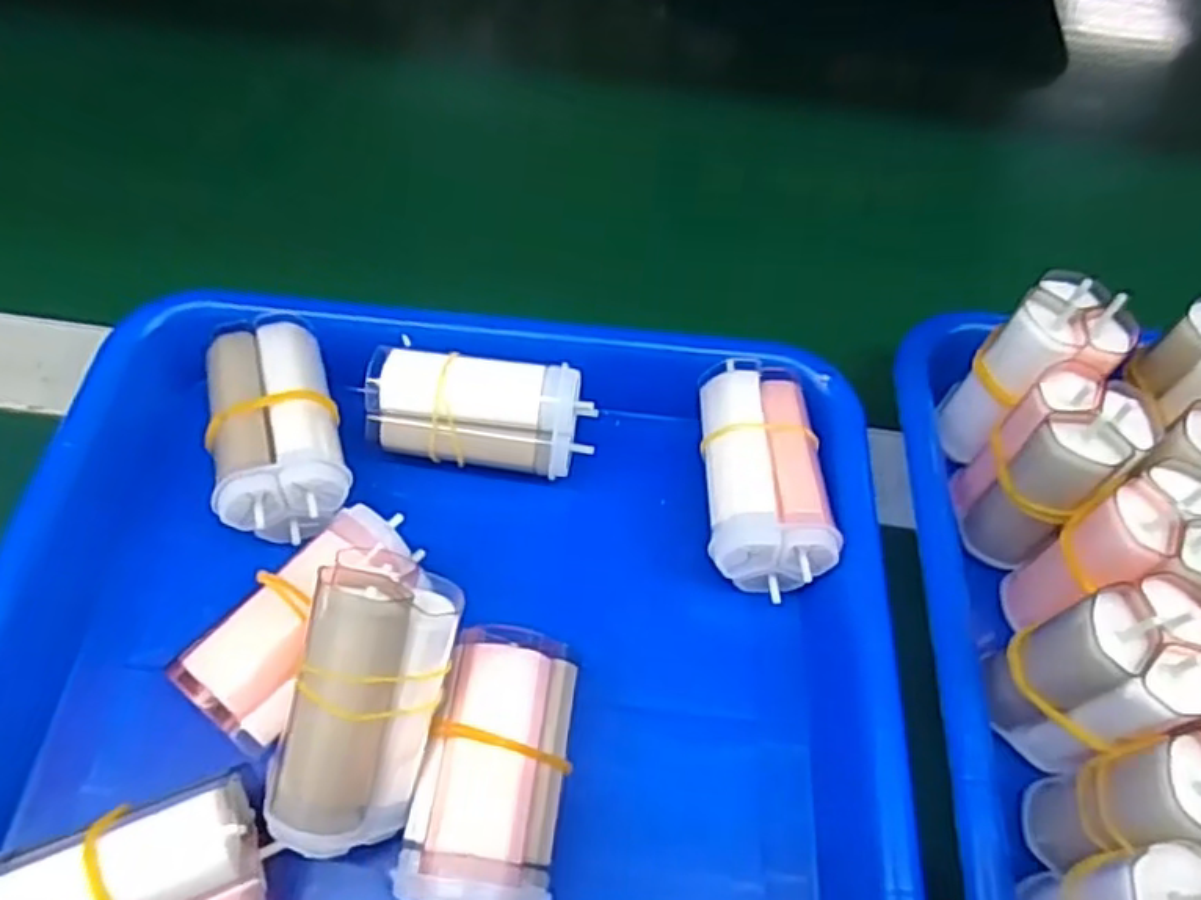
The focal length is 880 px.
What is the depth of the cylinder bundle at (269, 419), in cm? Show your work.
Opposite edges: (245, 329), (294, 546)
Actual size ≈ 6.8 cm
Apparent size = √((294 - 245)² + (546 - 329)²) = 222 px
Depth = focal length · actual size / apparent size = 880 · 6.8 / 222 = 27.0 cm
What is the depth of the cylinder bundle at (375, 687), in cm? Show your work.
Opposite edges: (401, 556), (322, 858)
Actual size ≈ 7.8 cm
Apparent size = √((401 - 322)² + (858 - 556)²) = 312 px
Depth = focal length · actual size / apparent size = 880 · 7.8 / 312 = 22.0 cm
